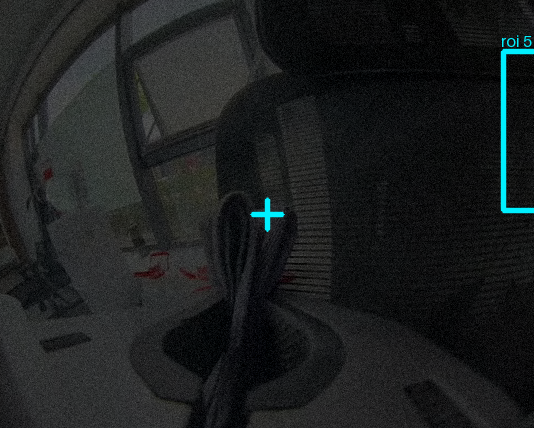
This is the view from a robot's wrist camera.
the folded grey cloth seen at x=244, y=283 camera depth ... 0.09 m
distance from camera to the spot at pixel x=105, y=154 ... 0.94 m
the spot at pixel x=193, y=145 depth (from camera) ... 0.89 m
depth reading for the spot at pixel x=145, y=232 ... 1.19 m
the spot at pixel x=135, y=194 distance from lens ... 1.07 m
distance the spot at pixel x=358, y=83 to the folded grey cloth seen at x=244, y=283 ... 0.18 m
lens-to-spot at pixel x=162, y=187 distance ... 1.06 m
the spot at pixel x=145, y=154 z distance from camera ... 0.90 m
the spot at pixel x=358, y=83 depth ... 0.12 m
